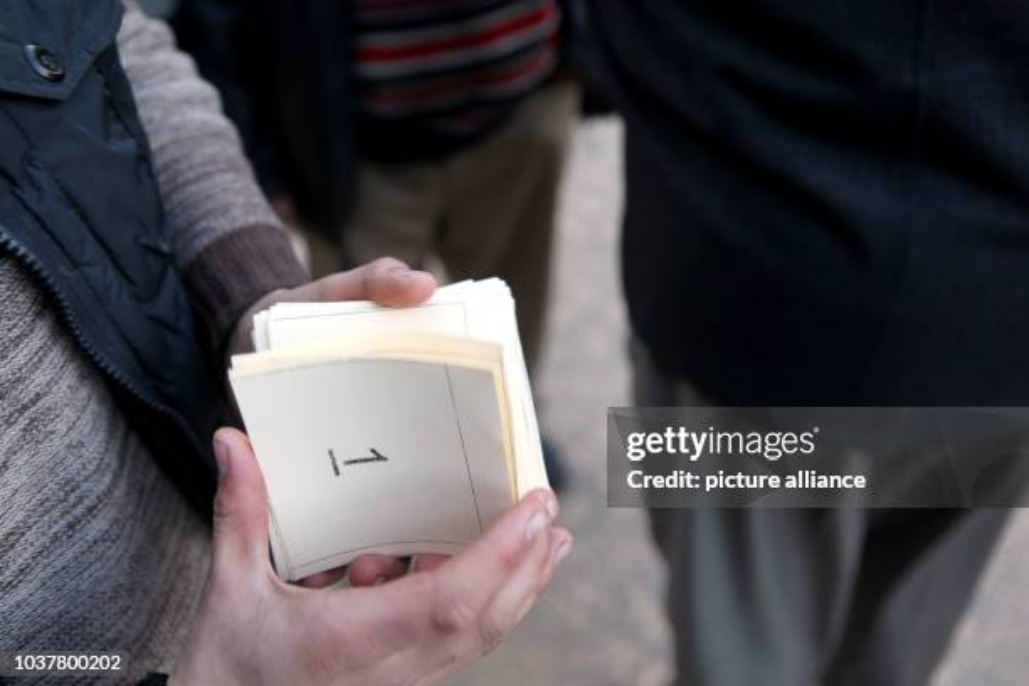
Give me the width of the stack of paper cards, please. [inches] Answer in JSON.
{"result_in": 4.1}
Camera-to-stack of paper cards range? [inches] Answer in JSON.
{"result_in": 21.7}
